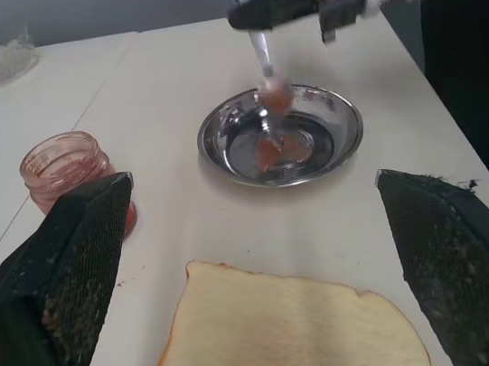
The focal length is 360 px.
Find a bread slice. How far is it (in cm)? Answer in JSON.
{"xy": [239, 318], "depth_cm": 20.9}
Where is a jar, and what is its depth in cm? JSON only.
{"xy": [68, 160], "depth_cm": 24.5}
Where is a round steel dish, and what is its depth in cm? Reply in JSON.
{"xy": [323, 119], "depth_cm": 32.8}
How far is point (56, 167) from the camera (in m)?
0.25
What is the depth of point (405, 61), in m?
0.39
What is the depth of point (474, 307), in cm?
6.3
